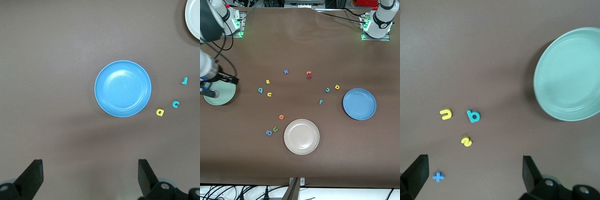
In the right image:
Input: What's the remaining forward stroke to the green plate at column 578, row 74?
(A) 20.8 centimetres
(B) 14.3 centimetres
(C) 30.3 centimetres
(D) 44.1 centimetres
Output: (A) 20.8 centimetres
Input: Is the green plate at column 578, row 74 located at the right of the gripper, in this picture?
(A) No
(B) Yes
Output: (B) Yes
